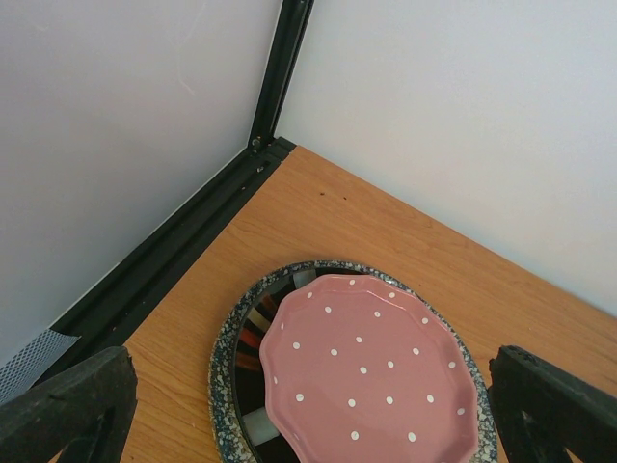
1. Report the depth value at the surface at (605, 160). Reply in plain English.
Along the camera's viewing axis, the surface at (605, 160) is 17.4 in out.
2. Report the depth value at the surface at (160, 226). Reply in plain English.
Along the camera's viewing axis, the surface at (160, 226) is 18.1 in out.
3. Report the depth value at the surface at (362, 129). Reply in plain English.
Along the camera's viewing axis, the surface at (362, 129) is 21.4 in out.
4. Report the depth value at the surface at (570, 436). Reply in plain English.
Along the camera's viewing axis, the surface at (570, 436) is 2.6 in out.
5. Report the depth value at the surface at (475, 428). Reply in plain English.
Along the camera's viewing axis, the surface at (475, 428) is 12.4 in out.
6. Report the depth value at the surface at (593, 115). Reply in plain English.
Along the camera's viewing axis, the surface at (593, 115) is 16.5 in out.
